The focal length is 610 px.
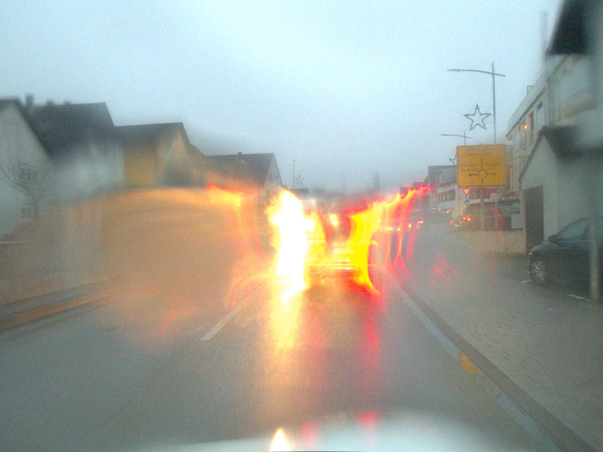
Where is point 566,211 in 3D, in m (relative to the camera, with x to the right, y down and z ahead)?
(7.77, -0.41, 17.68)

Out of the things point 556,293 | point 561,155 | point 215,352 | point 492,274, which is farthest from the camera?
point 561,155

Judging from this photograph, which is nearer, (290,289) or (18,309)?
(18,309)

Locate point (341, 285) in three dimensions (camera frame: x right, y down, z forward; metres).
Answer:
(0.85, 1.22, 12.99)

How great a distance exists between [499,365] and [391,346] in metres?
1.53

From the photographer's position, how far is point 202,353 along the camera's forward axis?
7330 millimetres

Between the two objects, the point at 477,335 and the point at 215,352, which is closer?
the point at 215,352

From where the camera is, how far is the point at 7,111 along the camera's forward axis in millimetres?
43014

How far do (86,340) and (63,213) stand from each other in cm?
4145

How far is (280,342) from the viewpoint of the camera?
25.8 ft

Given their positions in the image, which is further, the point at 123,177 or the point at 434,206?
the point at 123,177

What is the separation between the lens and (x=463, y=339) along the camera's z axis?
26.4 feet

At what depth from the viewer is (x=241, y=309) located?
10802mm

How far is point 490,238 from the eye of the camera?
71.8ft

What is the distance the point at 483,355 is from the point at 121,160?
192ft

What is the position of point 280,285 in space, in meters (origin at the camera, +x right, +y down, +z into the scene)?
(-0.51, 1.36, 14.59)

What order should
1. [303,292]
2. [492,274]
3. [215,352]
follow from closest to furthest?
[215,352] → [303,292] → [492,274]

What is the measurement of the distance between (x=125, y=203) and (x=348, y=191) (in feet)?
173

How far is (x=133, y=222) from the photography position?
6718 centimetres

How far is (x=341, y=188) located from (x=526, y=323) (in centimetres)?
544

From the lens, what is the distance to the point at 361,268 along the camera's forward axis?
13.0 metres

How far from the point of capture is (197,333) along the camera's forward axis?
8.54 meters

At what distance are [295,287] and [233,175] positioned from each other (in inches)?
1967
